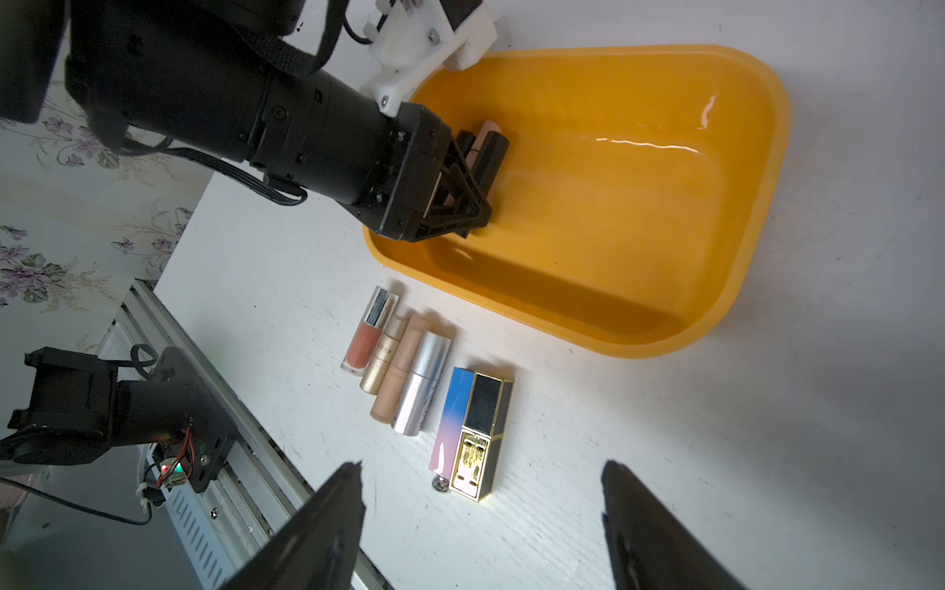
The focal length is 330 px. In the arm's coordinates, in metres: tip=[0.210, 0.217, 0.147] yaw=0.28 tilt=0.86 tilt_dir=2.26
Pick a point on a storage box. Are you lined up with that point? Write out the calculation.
Storage box: at (665, 214)
Spot straight below the gripper: (567, 439)
Offset right in the picture ≈ 0.075 m
Offset up in the picture ≈ 0.134 m
Picture right, in the arm's axes = (cos(yaw), sin(yaw)) = (cos(0.28), sin(0.28)) = (0.961, 0.276)
Picture up, in the arm's axes = (-sin(yaw), cos(yaw)) = (-0.276, 0.961)
Move = offset right · picture right + offset up · picture up = 0.075 · (0.961, 0.276) + 0.134 · (-0.276, 0.961) = (0.035, 0.149) m
Target = tip + move = (0.210, 0.217) + (0.035, 0.149) = (0.245, 0.366) m
Distance to move = √(0.035² + 0.149²) = 0.153 m
Lined up (within 0.02 m)? 0.153 ≥ 0.02, so no
